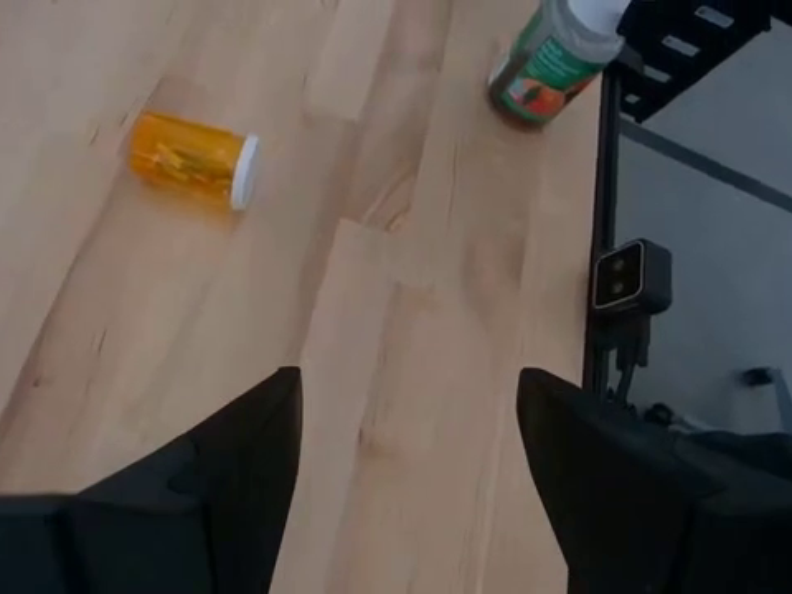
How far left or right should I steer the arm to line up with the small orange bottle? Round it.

4 inches left

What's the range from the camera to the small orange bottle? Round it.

12 inches

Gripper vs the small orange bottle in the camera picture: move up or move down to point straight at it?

up

